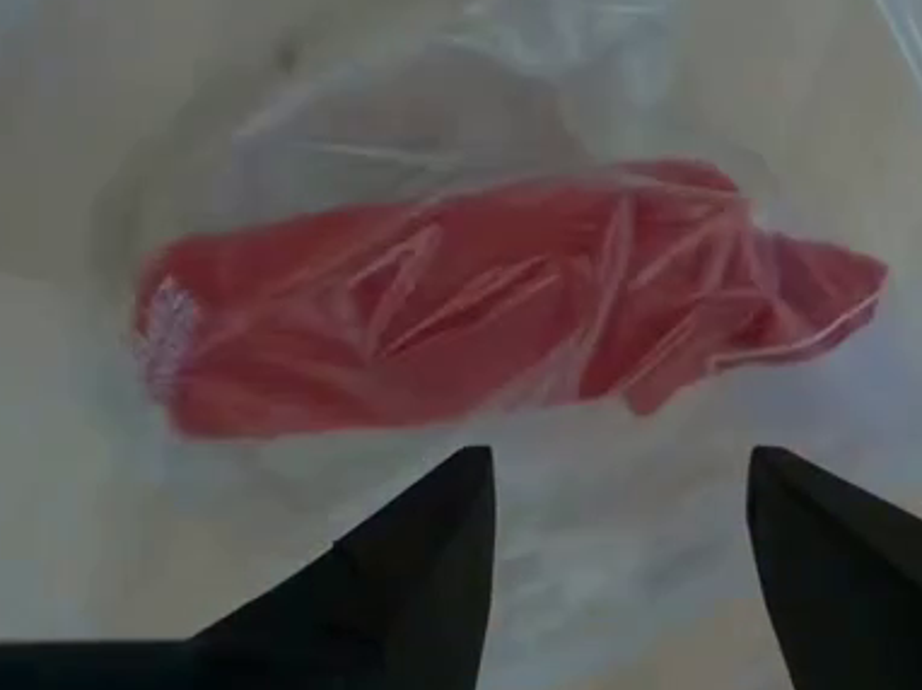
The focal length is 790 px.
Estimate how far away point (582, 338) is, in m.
0.170
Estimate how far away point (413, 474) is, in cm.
18.7
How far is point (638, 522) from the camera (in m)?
0.204
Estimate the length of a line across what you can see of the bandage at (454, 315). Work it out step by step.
Real size ≈ 16.6 cm
Opposite edges: (144, 361), (865, 256)
Apparent size = √((865 - 144)² + (361 - 256)²) = 729 px
